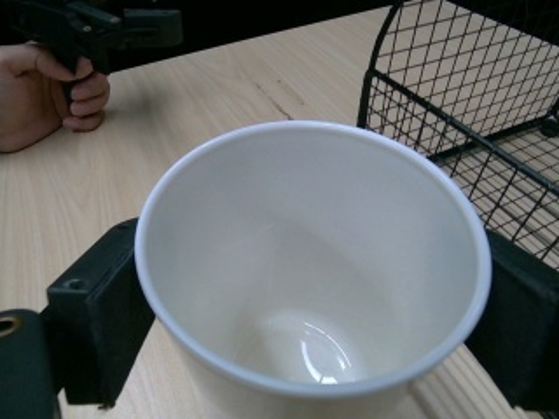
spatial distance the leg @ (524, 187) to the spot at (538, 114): not in the image
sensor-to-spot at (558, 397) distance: 6.7 cm
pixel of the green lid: not in the image
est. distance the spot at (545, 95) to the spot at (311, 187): 38.6 cm
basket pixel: (503, 105)
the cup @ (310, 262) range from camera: 11.8 cm
